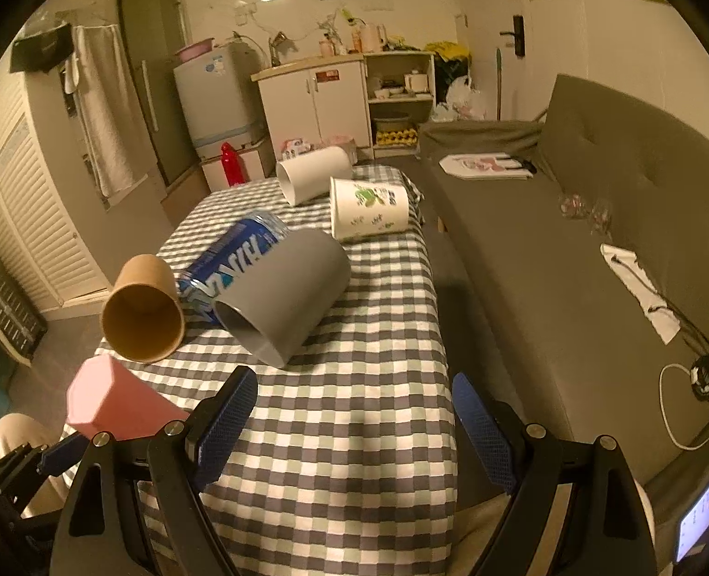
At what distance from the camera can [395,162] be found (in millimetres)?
1816

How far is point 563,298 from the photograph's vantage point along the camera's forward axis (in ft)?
1.538

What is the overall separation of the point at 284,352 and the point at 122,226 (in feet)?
4.637

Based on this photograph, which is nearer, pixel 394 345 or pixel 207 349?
pixel 394 345

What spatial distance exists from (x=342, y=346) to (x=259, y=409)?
0.266ft

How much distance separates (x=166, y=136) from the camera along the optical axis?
4.487 ft

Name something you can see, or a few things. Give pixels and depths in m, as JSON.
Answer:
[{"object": "grey sofa", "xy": [587, 242], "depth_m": 0.574}]

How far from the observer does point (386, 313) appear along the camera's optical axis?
0.237 meters

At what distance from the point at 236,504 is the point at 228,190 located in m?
0.544

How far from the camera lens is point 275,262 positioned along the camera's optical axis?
20.3 centimetres

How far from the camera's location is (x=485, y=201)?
0.748 m

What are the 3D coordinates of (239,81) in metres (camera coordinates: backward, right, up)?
(-1.394, -0.756, 1.363)

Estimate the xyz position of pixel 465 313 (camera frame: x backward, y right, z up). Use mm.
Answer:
(-900, 372, -84)

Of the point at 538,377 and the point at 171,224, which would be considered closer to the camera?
the point at 538,377

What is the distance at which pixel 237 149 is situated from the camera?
5.645 ft

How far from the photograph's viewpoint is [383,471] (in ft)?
0.479

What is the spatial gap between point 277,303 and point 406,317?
10.6 centimetres

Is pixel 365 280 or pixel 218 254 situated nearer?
pixel 218 254
